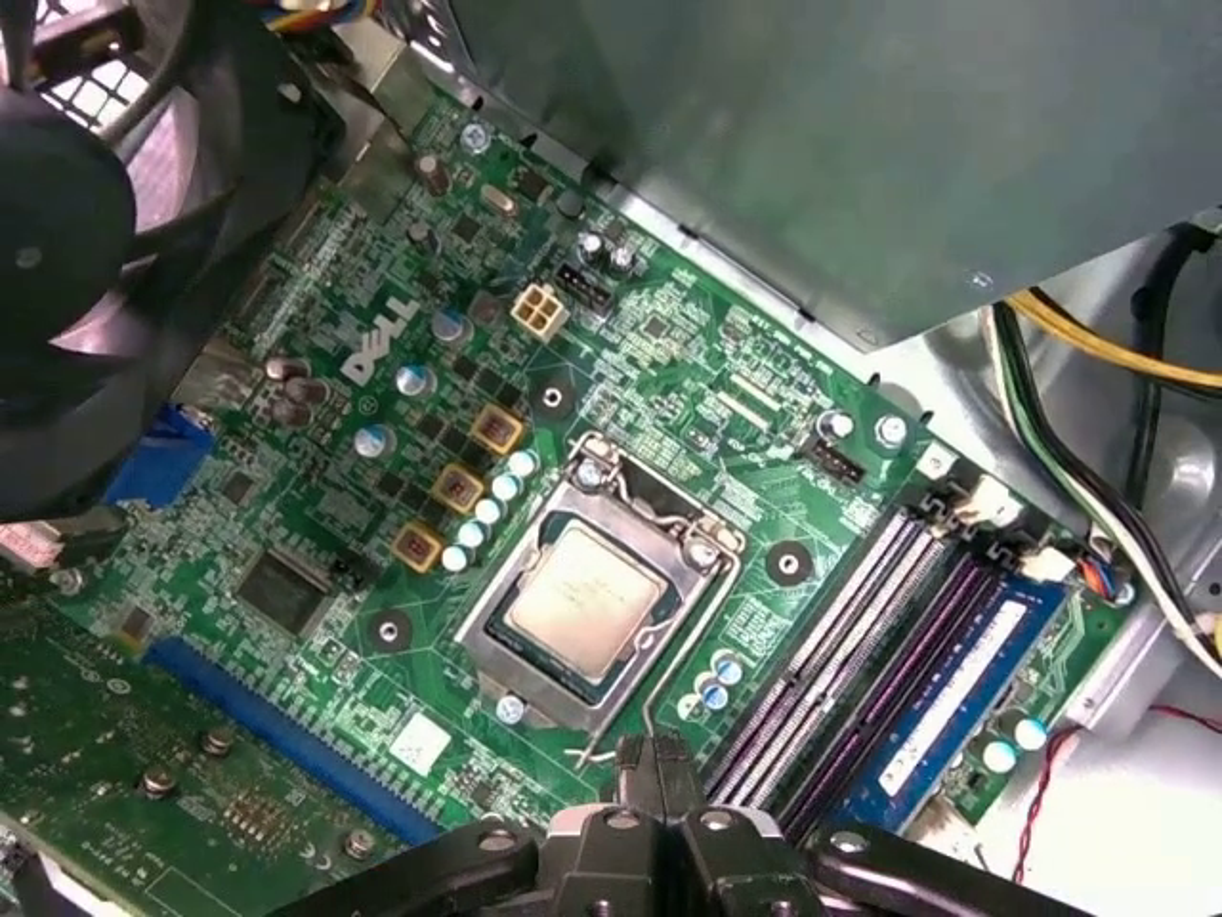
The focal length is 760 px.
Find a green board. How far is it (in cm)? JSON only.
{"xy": [684, 377], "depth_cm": 20.0}
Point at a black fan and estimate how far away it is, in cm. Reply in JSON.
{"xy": [134, 297], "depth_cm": 14.7}
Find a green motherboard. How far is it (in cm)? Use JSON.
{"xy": [485, 335], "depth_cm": 20.0}
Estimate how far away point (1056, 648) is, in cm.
19.7
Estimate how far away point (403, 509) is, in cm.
20.1
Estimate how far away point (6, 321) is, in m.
0.107
